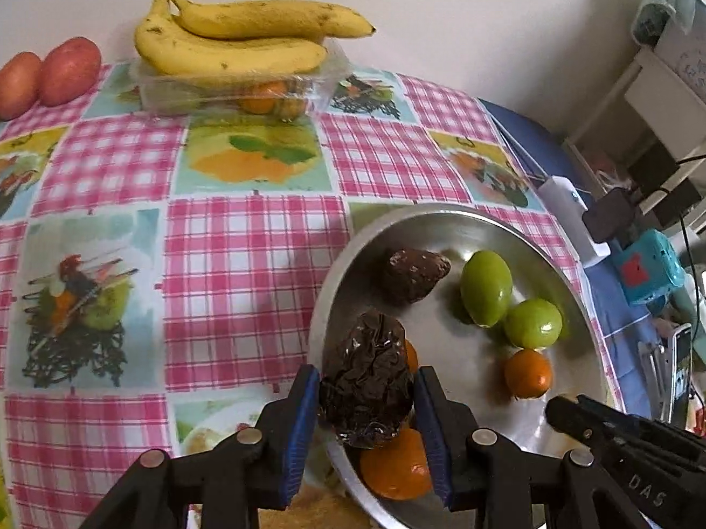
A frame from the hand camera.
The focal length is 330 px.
### What is the real-world size of the green fruit @ (486, 278) at its longest in metres?
About 0.053 metres

### Hey, how wide's the dark brown wrinkled fruit @ (412, 273) in metres?
About 0.040 metres

### Estimate the real-world distance between the metal bowl @ (465, 355) and the green fruit @ (486, 278). Use metres.
About 0.056 metres

### Along the viewing direction, how far away is the dark brown wrinkled fruit @ (412, 273) in metres?
About 0.201 metres

